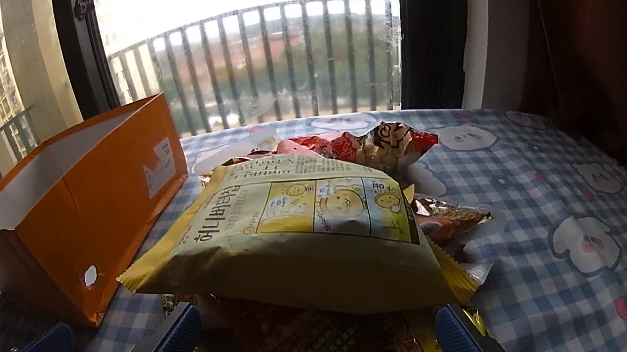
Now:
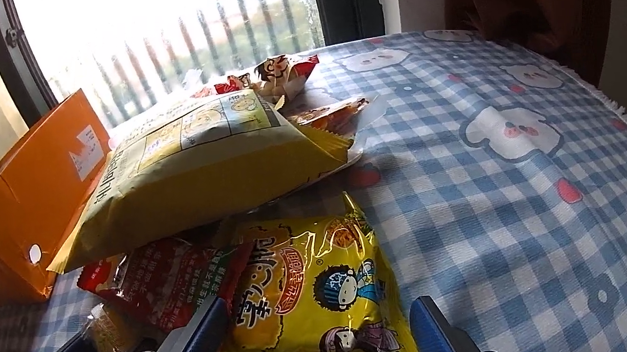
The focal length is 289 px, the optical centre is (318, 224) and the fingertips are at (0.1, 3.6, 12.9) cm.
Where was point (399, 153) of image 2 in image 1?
[504, 257]
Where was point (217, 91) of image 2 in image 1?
[336, 150]
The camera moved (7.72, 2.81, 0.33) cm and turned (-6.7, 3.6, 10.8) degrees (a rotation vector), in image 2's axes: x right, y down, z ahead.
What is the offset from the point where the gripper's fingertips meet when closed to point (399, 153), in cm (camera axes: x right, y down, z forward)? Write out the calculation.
Same point in image 1: (504, 257)
Lens distortion: too large to triangulate
Estimated depth ≈ 20.3 cm
Right of the camera ≈ 6.0 cm
Down from the camera ≈ -5.2 cm
From the fingertips = (right, down, depth) − fingertips = (6.0, -5.2, 20.3) − (0.1, 3.6, 12.9) = (5.9, -8.8, 7.4) cm
Between the fingers? no
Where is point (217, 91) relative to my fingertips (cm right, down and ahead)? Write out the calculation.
Same point in image 1: (336, 150)
Lens distortion: too large to triangulate
Estimated depth ≈ 23.5 cm
Right of the camera ≈ -9.3 cm
Down from the camera ≈ -12.3 cm
From the fingertips = (right, down, depth) − fingertips = (-9.3, -12.3, 23.5) − (0.1, 3.6, 12.9) = (-9.4, -15.9, 10.6) cm
Between the fingers? no
